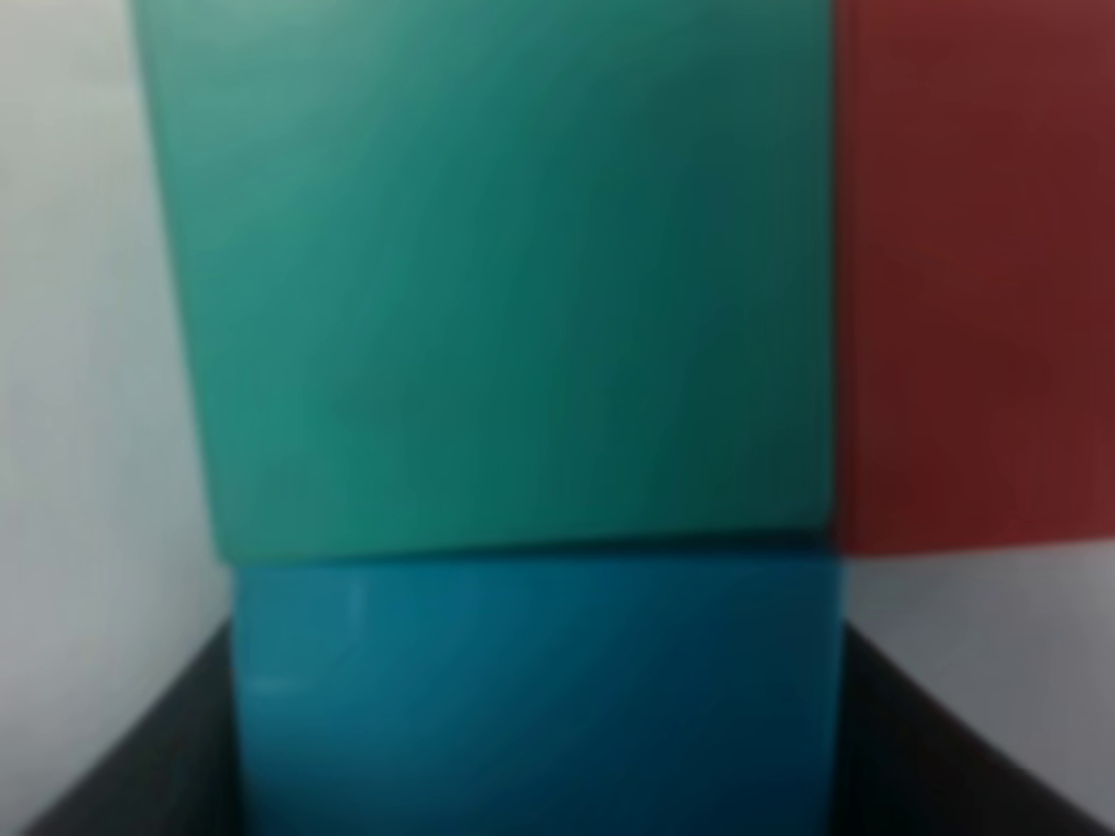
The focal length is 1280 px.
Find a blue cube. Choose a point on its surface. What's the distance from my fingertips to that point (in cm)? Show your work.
Where the fingertips would meet: pixel (494, 652), depth ≈ 12.0 cm
Blue cube: pixel (538, 690), depth ≈ 9.3 cm
Ahead = object depth - fingertip depth = 9.3 - 12.0 = -2.7 cm
Right of the fingertips ≈ 0.3 cm
Down from the fingertips ≈ -0.4 cm
Total distance = √(ahead² + right² + down²) = √((-2.7)² + 0.3² + (-0.4)²) = 2.7 cm
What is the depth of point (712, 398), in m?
0.087
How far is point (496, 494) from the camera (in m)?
0.089
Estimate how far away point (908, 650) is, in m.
0.113
